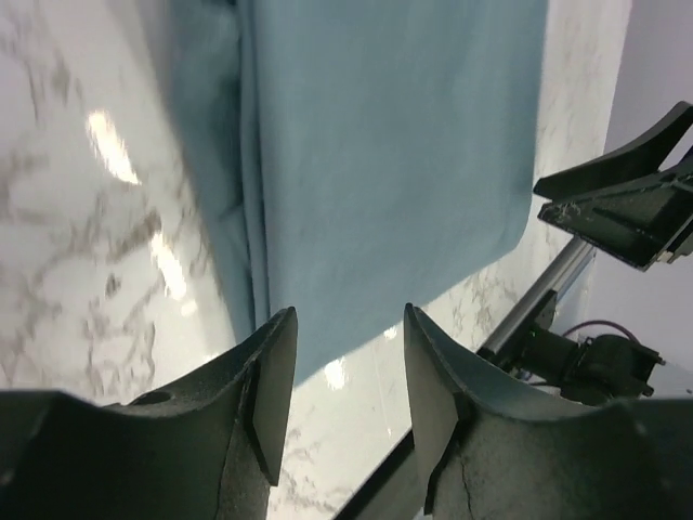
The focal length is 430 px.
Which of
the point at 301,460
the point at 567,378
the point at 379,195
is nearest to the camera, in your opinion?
the point at 379,195

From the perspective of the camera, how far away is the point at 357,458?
1.167ft

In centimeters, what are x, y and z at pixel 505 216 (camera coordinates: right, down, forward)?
(12.1, -3.7, 33.7)

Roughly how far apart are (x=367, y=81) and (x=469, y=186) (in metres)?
0.120

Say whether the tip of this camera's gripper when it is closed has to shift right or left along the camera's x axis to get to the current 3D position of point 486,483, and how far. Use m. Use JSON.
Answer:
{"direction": "right", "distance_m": 0.021}

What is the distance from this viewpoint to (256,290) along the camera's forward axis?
0.203m

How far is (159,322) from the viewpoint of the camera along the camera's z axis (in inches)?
7.33

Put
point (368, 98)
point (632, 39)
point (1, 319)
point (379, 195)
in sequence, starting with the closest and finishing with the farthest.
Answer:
point (1, 319)
point (368, 98)
point (379, 195)
point (632, 39)

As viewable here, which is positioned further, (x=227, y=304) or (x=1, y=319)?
(x=227, y=304)

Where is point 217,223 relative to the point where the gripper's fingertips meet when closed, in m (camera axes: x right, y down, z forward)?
(-0.060, -0.036, 0.042)

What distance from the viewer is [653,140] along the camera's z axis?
1.054 ft

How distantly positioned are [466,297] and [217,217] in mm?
288

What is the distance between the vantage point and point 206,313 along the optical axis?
20.2 cm

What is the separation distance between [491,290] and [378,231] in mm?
263

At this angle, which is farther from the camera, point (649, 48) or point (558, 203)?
point (649, 48)

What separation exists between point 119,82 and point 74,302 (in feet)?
0.270

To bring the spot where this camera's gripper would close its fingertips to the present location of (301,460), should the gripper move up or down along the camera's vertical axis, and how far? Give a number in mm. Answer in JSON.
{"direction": "down", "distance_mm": 121}

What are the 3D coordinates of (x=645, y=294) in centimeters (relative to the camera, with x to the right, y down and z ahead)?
(52.6, 5.8, 75.3)

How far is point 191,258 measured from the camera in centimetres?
18.8

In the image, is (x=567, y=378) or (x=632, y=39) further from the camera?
(x=632, y=39)

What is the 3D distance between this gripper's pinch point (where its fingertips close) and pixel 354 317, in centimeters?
9.9

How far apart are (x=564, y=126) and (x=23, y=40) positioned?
49.2cm

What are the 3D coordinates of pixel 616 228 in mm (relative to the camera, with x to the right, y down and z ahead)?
(190, -24, 303)

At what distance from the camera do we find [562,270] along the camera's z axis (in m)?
0.638

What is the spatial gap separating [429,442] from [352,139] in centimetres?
14.7

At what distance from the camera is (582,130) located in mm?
518

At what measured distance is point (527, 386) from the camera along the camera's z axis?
3.21 inches
